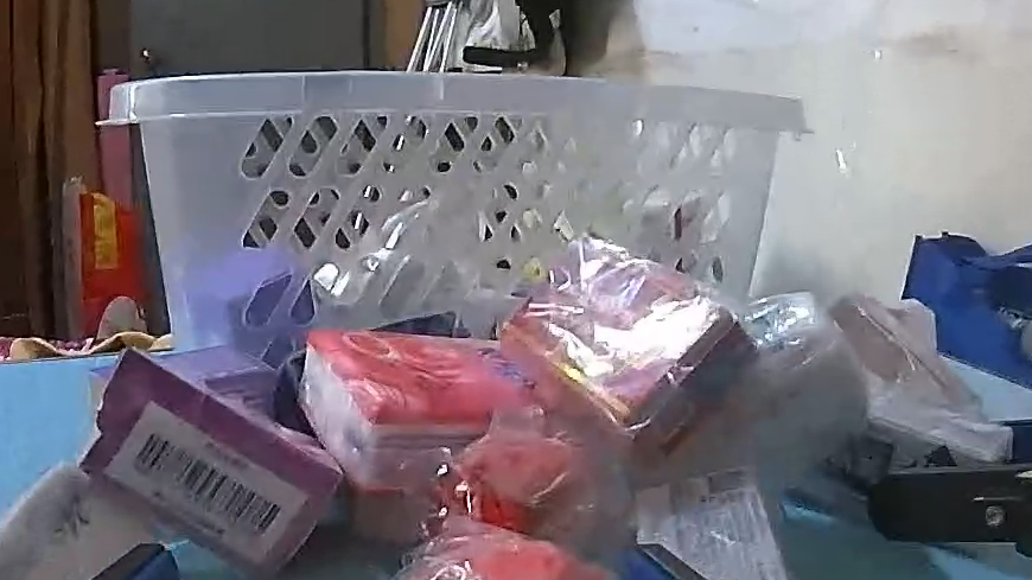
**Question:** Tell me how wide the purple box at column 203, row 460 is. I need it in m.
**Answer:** Approx. 0.034 m

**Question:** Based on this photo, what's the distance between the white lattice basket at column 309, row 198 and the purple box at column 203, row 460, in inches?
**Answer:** Approx. 4.8 in

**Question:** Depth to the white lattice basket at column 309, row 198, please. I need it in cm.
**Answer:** Approx. 29.9 cm

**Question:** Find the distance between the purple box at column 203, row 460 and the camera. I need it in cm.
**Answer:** Approx. 20.9 cm

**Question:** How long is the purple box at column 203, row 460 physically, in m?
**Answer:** Approx. 0.061 m

